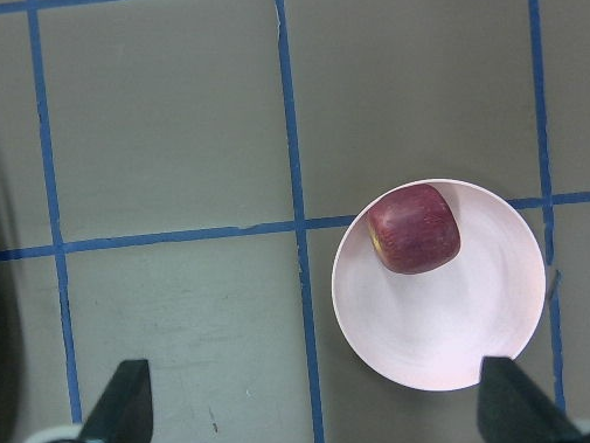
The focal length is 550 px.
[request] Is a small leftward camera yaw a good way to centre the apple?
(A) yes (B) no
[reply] B
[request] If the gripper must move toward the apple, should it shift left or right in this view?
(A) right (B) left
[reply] A
